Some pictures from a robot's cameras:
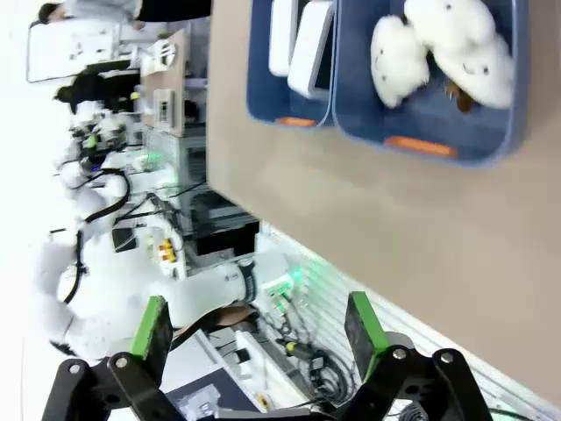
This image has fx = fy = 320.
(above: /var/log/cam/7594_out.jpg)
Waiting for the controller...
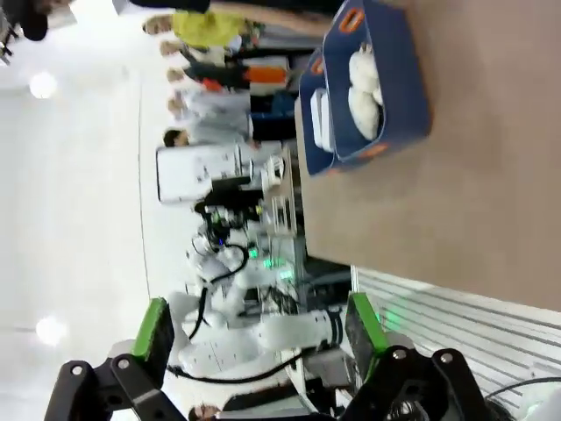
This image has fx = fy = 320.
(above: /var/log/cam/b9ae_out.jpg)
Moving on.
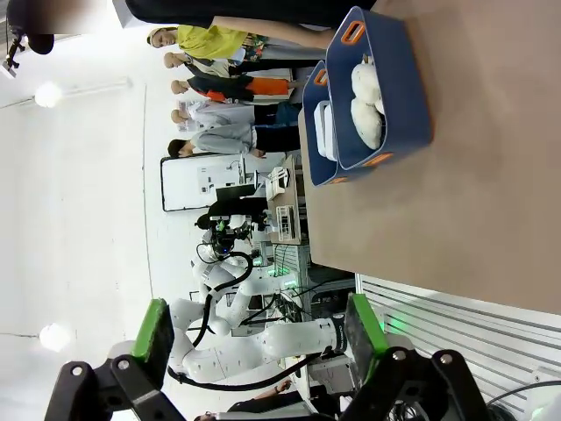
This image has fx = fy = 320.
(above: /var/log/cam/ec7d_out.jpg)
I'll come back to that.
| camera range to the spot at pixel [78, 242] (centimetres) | 435.5 |
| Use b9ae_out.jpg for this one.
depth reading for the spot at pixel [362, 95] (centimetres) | 55.0 |
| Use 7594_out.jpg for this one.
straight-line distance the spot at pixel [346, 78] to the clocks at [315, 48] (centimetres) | 6.9 |
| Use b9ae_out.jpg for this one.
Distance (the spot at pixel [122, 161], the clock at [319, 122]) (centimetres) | 491.5 |
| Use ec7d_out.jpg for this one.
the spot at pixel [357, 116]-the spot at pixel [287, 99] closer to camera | spot at pixel [357, 116] |
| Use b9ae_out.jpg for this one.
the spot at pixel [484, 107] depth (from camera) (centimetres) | 34.4 |
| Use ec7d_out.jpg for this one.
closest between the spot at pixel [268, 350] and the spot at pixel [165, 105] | spot at pixel [268, 350] |
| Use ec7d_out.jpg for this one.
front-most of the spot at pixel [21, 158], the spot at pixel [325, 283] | spot at pixel [325, 283] |
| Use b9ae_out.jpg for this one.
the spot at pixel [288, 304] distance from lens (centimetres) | 213.0 |
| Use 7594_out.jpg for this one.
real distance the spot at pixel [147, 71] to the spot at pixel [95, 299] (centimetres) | 293.5 |
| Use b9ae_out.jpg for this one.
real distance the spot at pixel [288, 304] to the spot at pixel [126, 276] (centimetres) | 341.0 |
